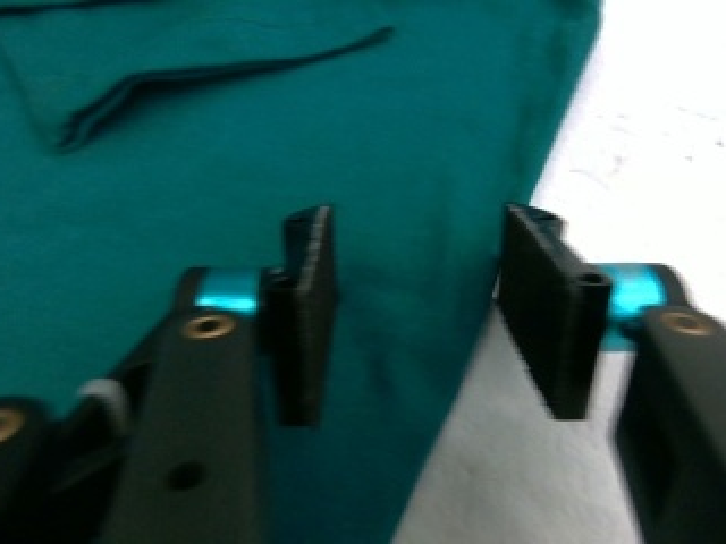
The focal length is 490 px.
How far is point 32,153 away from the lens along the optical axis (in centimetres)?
12.7

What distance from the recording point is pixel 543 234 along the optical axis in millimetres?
84

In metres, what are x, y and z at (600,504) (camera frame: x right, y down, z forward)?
(0.044, 0.043, 0.090)

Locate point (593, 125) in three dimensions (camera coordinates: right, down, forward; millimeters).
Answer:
(63, -40, 132)

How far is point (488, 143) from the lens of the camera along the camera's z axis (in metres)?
0.12

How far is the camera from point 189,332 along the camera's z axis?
2.78 inches

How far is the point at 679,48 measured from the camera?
5.68 inches

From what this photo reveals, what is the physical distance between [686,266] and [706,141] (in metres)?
0.04

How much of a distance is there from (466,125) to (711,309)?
7.1cm

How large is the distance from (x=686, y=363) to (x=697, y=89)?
113 mm

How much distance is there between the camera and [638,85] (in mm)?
138

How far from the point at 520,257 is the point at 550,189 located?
0.142ft

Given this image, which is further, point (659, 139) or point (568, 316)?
point (659, 139)

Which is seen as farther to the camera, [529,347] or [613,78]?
[613,78]

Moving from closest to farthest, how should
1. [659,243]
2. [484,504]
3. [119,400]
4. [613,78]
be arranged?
[119,400], [484,504], [659,243], [613,78]

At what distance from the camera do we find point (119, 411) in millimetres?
66

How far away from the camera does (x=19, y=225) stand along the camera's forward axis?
0.385ft
